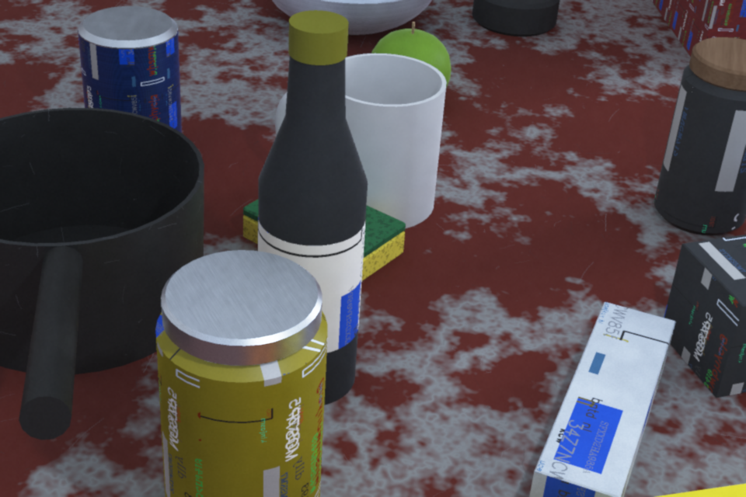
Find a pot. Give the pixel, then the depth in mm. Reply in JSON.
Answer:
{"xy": [120, 274], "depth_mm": 666}

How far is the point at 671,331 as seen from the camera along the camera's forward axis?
70.4cm

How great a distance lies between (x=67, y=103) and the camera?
988mm

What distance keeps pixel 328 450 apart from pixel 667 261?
32.0cm

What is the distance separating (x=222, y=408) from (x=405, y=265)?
12.49 inches

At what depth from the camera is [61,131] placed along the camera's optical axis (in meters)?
0.782

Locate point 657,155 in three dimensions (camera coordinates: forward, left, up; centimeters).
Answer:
(97.3, -24.1, 7.9)

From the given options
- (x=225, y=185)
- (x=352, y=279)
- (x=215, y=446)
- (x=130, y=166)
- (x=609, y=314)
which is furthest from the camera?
(x=225, y=185)

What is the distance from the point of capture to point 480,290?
794 millimetres

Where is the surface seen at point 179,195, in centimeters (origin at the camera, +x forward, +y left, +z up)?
(78.1, 13.2, 3.6)

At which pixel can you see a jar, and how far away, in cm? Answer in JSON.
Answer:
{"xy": [242, 377], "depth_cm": 50.6}

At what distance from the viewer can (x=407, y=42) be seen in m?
0.979

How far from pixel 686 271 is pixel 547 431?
14.1 cm

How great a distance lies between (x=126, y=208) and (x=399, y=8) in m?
0.399

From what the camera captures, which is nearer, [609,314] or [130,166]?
[609,314]

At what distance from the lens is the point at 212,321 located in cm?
50.8

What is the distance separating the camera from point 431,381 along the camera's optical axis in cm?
70.9

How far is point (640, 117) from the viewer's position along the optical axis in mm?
1031

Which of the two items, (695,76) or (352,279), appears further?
(695,76)
